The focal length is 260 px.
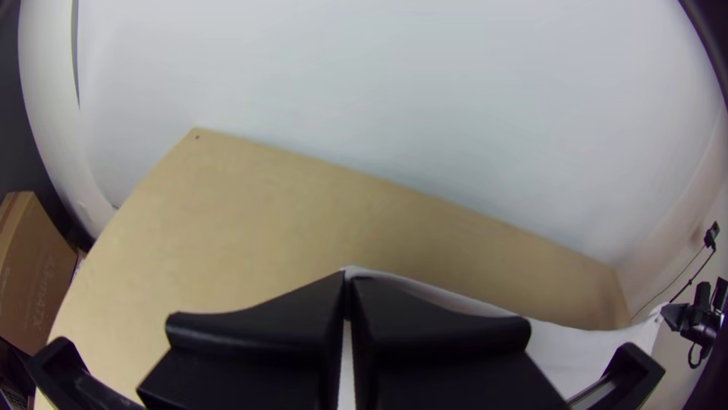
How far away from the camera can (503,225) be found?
0.432m

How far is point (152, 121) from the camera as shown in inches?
14.43

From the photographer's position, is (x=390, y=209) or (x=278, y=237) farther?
(x=390, y=209)

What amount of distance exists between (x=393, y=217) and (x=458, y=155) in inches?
5.94

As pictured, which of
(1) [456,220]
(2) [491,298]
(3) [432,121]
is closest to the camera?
(2) [491,298]

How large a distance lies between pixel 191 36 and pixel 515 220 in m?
0.669

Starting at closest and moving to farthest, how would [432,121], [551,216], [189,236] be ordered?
[189,236], [432,121], [551,216]

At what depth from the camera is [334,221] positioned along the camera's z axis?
32.1 cm

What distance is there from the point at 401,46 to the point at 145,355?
42.8cm

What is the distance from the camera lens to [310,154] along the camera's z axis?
406 millimetres

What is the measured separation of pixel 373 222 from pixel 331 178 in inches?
3.58

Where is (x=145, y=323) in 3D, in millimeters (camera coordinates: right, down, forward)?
(-183, 105, 168)

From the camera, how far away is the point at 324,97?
1.109 ft

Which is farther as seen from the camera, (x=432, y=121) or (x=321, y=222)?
(x=432, y=121)

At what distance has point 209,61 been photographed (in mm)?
297

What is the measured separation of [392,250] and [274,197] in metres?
0.159

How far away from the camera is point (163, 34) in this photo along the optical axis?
255mm

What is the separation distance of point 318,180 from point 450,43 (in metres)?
0.259

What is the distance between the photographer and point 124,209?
0.764ft

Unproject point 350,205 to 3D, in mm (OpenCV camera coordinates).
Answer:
(4, -3, 349)

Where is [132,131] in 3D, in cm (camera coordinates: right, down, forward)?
(-43.8, -15.5, 38.2)

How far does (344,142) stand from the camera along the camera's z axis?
388mm

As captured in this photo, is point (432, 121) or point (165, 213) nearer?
point (165, 213)
